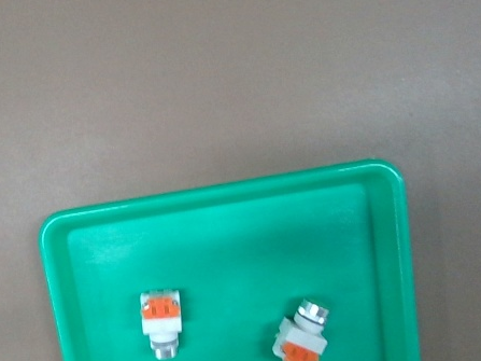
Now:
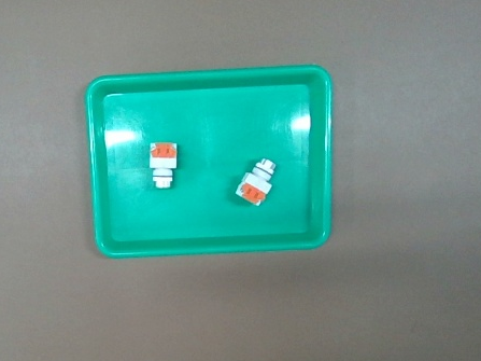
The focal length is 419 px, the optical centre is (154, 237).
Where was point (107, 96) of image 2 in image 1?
[71, 233]
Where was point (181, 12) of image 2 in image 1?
[165, 101]
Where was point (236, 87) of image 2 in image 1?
[258, 199]
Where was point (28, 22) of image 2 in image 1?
out of view
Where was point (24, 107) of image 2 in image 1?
out of view
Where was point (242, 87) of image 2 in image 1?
[267, 198]
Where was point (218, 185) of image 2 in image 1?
[247, 337]
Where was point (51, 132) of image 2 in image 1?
[0, 287]
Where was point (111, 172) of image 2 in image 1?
[91, 335]
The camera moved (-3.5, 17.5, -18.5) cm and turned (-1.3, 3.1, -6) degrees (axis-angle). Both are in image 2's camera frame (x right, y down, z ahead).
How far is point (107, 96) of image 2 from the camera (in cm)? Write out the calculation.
Same point in image 1: (71, 233)
Lens distortion: small
Without the rotation = (71, 233) rotated by (1.3, -3.1, 6) degrees = (49, 213)
Disparity in y = 213 - 96 = 117 px
Pixels from centre = 213 - 237 = -24 px
Depth = (focal length · move down - pixels from centre · move ahead) / disparity = (419 · 17.5 - (-24) · (-18.5)) / 117 = (7332.5 - 444) / 117 = 6888.5 / 117 = 58.9 cm
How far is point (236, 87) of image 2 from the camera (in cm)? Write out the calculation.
Same point in image 1: (258, 199)
Lens distortion: small
Without the rotation = (258, 199) rotated by (1.3, -3.1, 6) degrees = (238, 200)
Disparity in y = 200 - 87 = 113 px
Pixels from centre = 200 - 237 = -37 px
Depth = (focal length · move down - pixels from centre · move ahead) / disparity = (419 · 17.5 - (-37) · (-18.5)) / 113 = (7332.5 - 684.5) / 113 = 6648 / 113 = 58.8 cm
